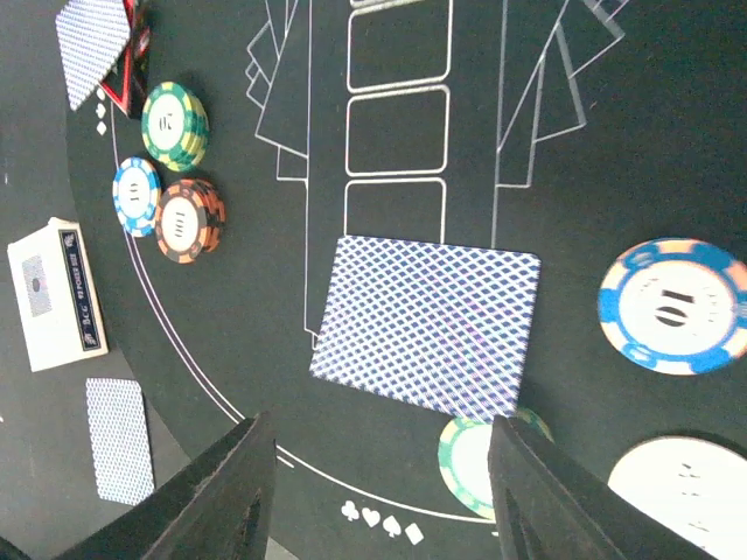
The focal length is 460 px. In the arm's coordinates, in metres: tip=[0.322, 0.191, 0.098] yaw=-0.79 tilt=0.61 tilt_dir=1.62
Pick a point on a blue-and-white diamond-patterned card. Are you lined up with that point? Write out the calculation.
Blue-and-white diamond-patterned card: at (426, 323)
Spot straight below the gripper: (485, 357)
Error right in the picture ~ -0.025 m
Error up in the picture ~ 0.010 m
Picture right, in the arm's axes = (cos(yaw), sin(yaw)) = (cos(-0.79), sin(-0.79)) = (0.704, -0.710)
Picture up, in the arm's axes = (-sin(yaw), cos(yaw)) = (0.710, 0.704)
Move = error right * picture right + error up * picture up = -0.025 * (0.704, -0.710) + 0.010 * (0.710, 0.704) = (-0.011, 0.025) m
Goal = tip + move = (0.322, 0.191) + (-0.011, 0.025) = (0.311, 0.216) m
Length of the move = sqrt((-0.011)**2 + 0.025**2) = 0.027 m
Lined up (within 0.02 m)? 0.027 >= 0.02, so no
